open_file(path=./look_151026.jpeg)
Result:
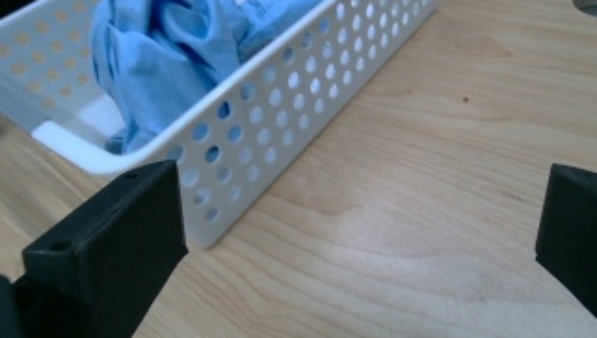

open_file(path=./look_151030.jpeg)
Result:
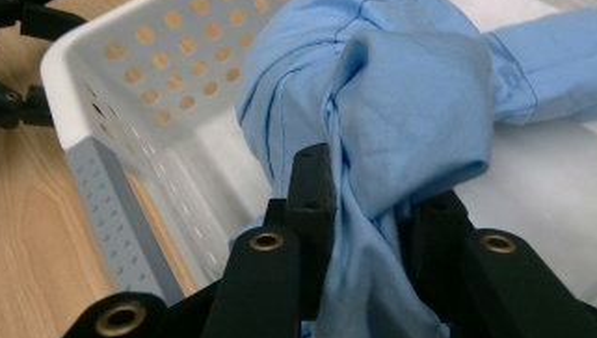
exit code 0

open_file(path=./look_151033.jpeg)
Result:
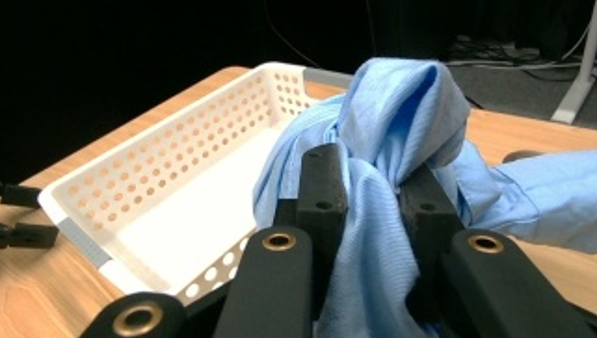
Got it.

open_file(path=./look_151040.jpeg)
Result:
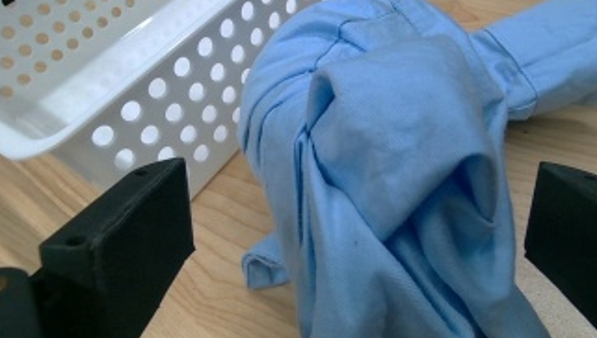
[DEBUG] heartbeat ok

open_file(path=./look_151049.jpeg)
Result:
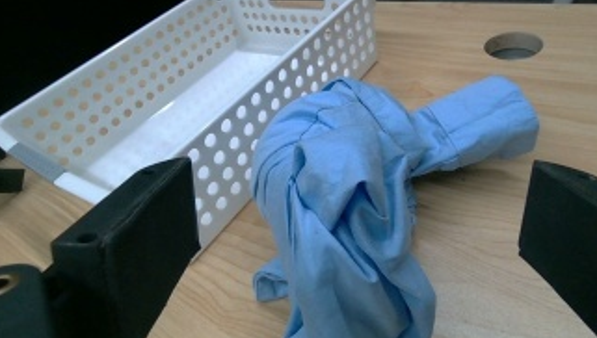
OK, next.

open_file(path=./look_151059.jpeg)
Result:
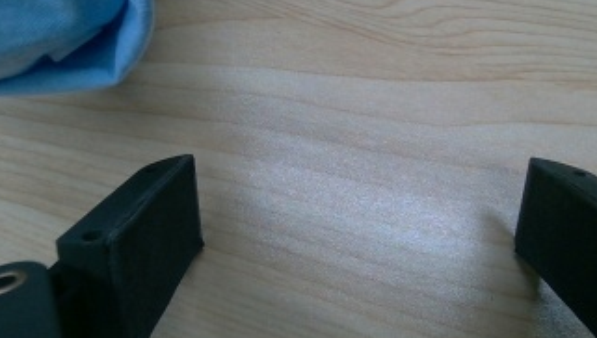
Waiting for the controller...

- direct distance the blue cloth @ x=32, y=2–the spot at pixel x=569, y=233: 9.8 cm
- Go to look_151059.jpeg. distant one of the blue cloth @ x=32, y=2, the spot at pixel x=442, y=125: The spot at pixel x=442, y=125
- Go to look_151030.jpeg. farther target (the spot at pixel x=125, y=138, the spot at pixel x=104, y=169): The spot at pixel x=125, y=138
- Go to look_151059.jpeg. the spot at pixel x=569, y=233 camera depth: 7.1 cm
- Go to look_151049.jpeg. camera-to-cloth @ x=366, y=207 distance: 13.8 cm
